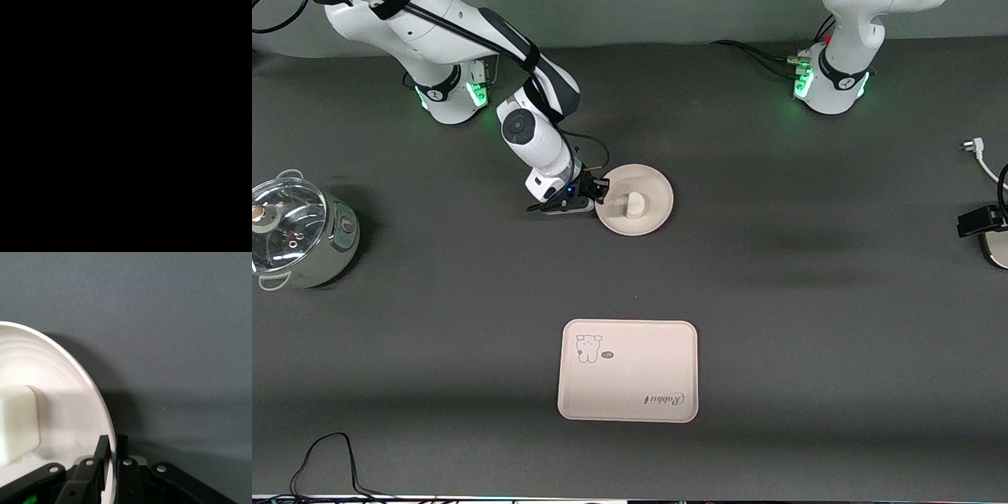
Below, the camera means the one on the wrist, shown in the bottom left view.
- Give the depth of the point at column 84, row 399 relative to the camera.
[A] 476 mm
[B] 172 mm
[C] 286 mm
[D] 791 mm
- B
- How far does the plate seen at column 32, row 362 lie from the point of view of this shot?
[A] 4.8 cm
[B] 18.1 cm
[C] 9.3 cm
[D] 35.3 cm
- B
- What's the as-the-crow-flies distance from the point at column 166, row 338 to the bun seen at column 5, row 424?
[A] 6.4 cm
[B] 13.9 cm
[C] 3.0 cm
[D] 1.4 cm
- B
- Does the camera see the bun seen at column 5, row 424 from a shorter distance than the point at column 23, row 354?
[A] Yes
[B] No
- A
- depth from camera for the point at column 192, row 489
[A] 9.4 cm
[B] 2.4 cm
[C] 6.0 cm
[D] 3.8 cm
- A
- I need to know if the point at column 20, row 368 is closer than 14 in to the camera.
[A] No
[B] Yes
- B
